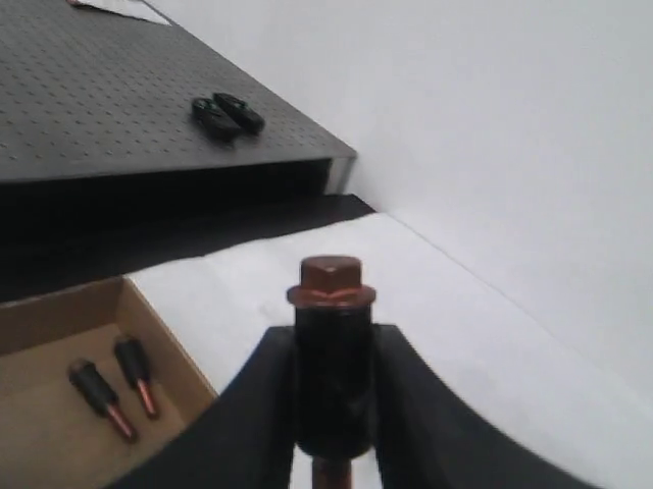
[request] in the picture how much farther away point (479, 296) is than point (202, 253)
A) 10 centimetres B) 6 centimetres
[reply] A
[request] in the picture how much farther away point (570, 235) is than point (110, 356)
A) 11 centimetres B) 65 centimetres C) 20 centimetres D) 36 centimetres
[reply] C
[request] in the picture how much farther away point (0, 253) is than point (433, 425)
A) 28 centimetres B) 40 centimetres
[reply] B
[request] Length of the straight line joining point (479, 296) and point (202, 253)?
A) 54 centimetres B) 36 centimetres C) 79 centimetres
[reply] B
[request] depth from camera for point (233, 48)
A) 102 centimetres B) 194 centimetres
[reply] A
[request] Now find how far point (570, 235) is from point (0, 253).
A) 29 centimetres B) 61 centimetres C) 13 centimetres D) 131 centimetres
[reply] B
